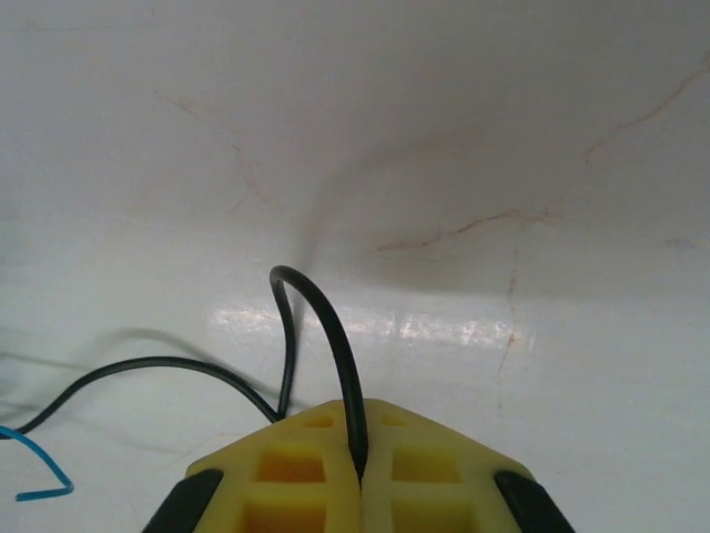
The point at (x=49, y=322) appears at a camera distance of 15cm.
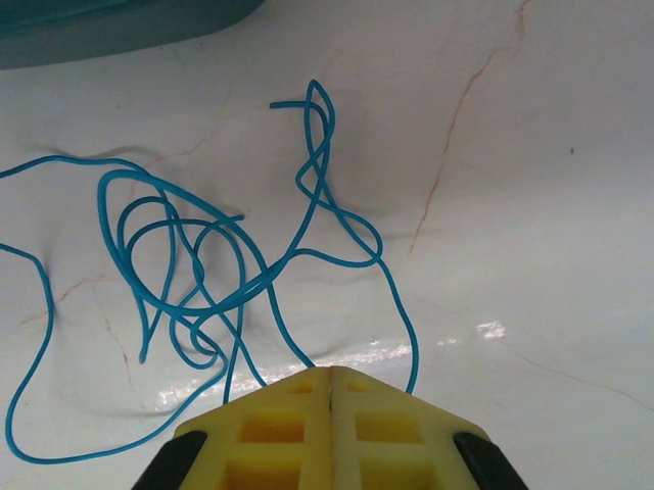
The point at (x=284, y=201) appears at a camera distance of 14cm.
